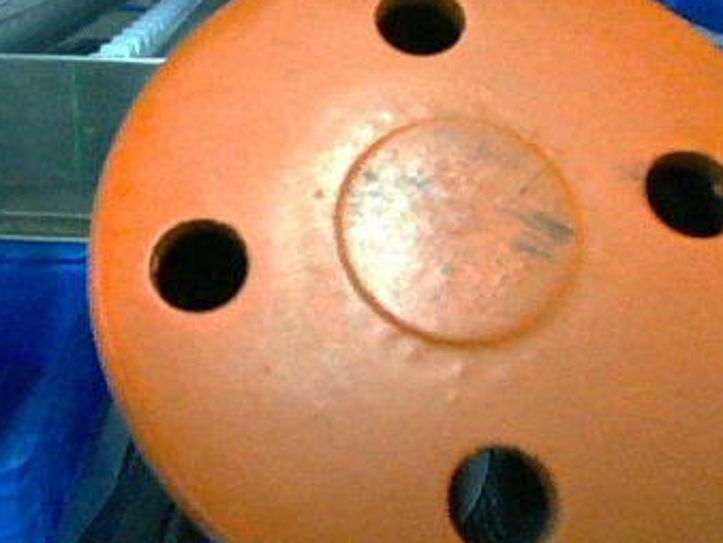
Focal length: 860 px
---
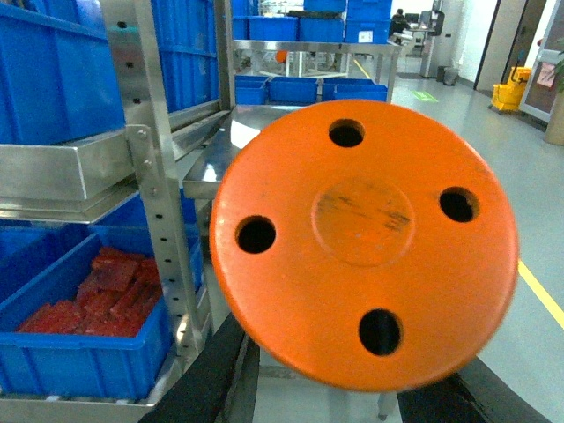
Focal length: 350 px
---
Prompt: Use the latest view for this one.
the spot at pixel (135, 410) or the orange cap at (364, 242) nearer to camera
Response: orange cap at (364, 242)

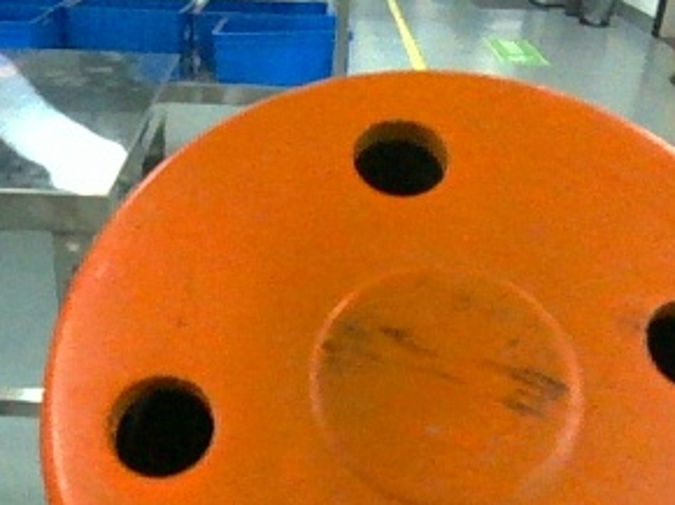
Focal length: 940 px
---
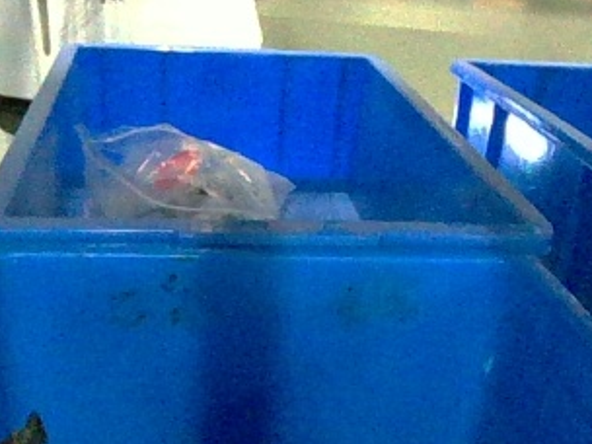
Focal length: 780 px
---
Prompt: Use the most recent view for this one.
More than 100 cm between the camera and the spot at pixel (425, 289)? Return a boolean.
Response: false

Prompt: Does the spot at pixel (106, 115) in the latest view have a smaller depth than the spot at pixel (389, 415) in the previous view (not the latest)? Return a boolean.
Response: false

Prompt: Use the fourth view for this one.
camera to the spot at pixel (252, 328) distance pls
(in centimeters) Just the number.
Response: 44.9

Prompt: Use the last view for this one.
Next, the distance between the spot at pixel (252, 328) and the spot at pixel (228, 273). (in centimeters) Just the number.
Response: 3.8

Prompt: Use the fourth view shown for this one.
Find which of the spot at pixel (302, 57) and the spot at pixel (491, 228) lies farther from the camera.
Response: spot at pixel (302, 57)

